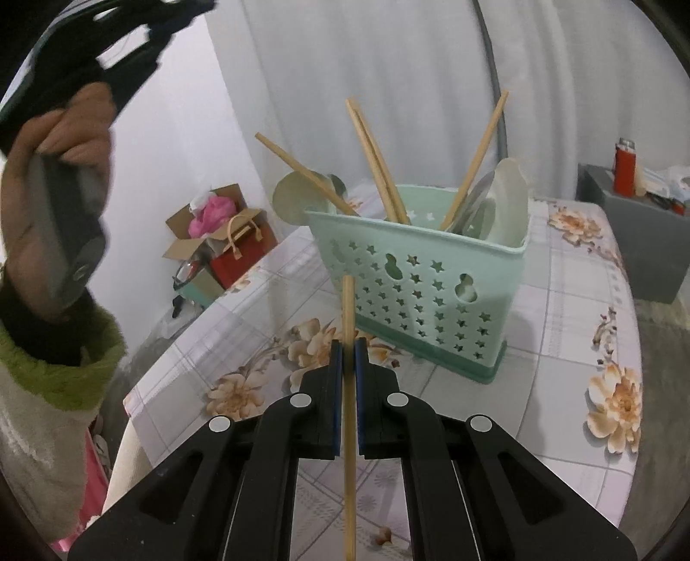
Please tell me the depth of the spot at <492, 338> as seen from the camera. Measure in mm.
162 millimetres.
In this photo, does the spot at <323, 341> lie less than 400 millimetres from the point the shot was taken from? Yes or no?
Yes.
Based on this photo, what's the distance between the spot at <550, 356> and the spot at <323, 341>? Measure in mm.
239 millimetres.
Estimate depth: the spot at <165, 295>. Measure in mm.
1365 millimetres.
